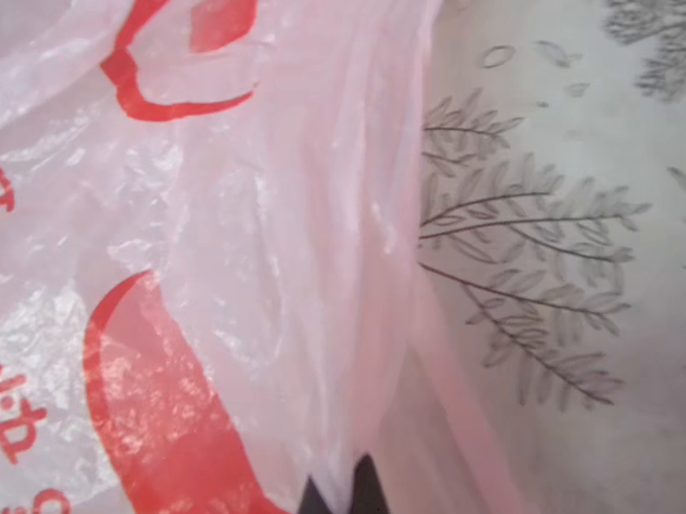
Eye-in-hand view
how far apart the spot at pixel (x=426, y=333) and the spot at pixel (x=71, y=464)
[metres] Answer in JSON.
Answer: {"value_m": 0.083}
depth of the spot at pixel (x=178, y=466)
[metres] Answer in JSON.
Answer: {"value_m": 0.125}
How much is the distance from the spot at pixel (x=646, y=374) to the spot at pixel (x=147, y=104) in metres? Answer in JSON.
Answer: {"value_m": 0.119}
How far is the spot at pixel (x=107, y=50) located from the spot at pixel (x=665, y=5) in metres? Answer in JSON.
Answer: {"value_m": 0.124}
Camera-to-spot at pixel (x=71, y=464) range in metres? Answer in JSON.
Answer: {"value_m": 0.128}
